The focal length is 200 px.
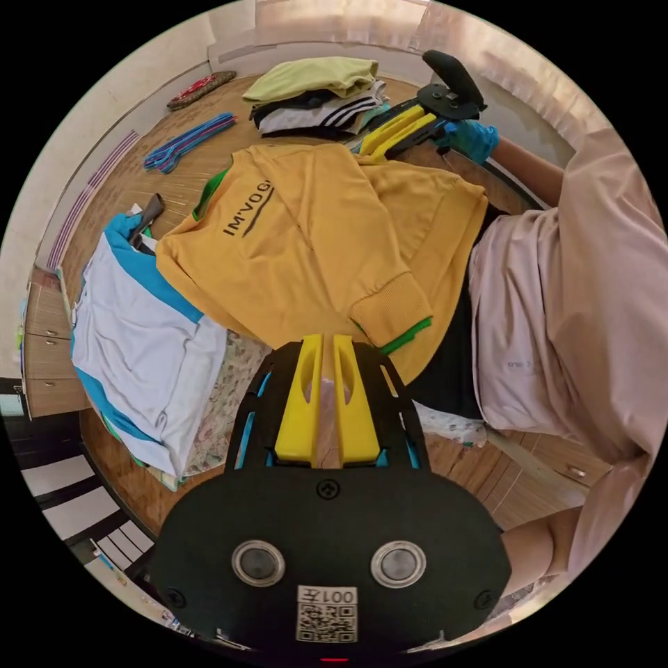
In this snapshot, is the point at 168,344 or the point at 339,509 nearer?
the point at 339,509

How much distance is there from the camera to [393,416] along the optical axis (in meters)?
0.074

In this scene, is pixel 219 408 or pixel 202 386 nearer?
pixel 202 386

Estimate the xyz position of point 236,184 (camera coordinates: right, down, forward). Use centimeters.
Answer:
(-23.0, -35.0, 33.0)

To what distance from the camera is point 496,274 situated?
0.187m

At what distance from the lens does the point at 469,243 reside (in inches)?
9.28

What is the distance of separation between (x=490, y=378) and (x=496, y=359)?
0.087ft

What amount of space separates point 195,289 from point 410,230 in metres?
0.365

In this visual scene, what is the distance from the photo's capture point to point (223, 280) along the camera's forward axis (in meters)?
0.279

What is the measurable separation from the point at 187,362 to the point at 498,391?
0.499m

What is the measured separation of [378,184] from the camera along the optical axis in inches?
11.57

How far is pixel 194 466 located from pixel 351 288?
0.618 meters

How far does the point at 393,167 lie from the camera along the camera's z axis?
0.291 metres

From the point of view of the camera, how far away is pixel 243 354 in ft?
1.379

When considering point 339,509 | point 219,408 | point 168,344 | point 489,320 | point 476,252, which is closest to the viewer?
point 339,509

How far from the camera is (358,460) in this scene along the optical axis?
6.1cm

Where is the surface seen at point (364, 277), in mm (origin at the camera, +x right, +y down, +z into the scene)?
(39, -86, 267)

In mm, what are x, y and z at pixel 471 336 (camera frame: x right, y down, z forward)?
(169, -3, 212)

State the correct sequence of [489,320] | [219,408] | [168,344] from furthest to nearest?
1. [219,408]
2. [168,344]
3. [489,320]

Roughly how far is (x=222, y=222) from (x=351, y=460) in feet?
1.480

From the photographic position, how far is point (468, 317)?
0.215 metres

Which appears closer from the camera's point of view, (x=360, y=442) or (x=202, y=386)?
(x=360, y=442)

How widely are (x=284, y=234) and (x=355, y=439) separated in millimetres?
341
